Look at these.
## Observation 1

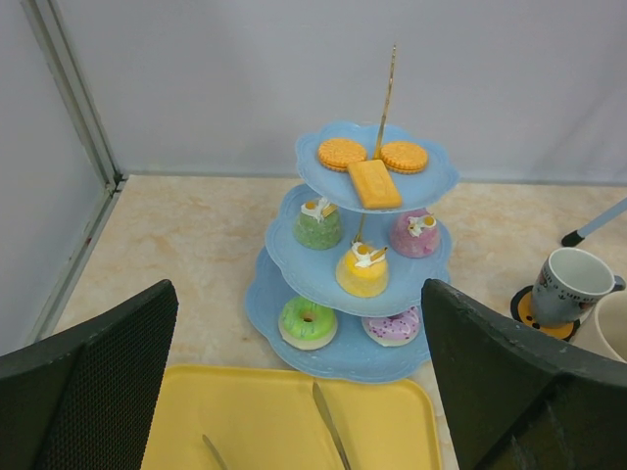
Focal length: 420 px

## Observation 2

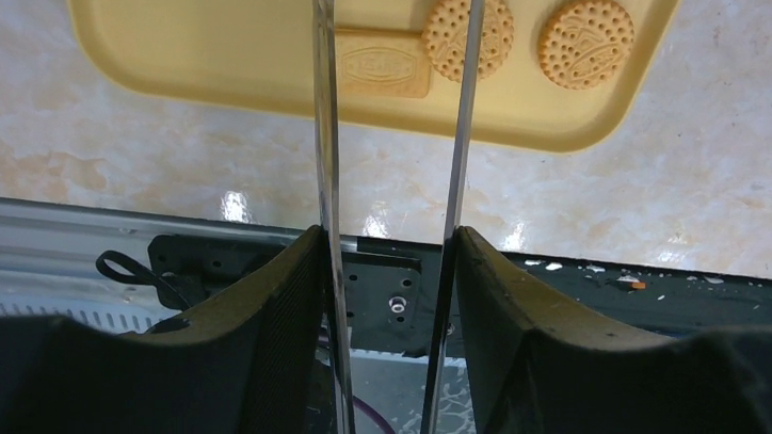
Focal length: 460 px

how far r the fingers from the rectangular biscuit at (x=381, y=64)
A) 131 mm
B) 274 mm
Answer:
A
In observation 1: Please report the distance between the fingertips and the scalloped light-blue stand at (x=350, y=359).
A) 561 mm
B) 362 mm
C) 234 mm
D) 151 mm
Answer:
B
